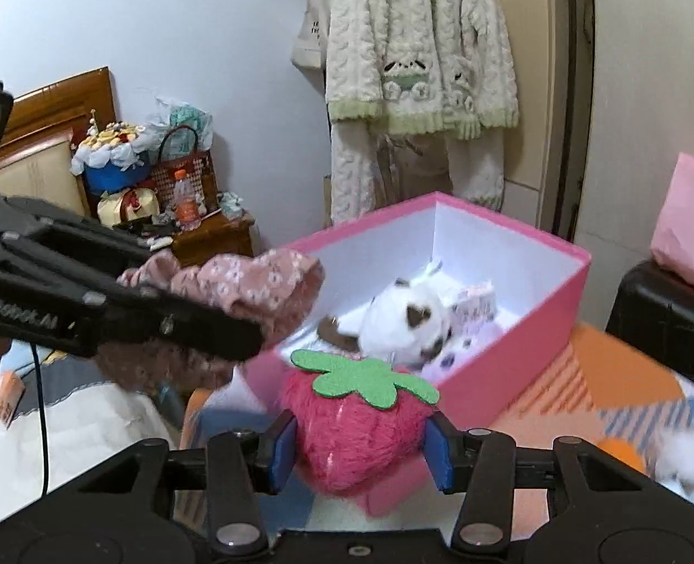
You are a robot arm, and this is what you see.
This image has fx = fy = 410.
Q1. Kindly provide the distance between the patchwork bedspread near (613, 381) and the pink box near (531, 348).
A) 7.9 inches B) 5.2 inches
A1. B

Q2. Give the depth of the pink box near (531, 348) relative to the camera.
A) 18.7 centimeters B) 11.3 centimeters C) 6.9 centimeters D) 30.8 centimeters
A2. D

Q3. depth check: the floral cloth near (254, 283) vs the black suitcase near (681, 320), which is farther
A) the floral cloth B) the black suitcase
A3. B

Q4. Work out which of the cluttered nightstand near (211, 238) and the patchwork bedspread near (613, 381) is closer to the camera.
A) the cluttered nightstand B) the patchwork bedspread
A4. B

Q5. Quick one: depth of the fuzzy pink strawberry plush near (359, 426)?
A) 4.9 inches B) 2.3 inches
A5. A

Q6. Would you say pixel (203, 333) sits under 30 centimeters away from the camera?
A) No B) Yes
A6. B

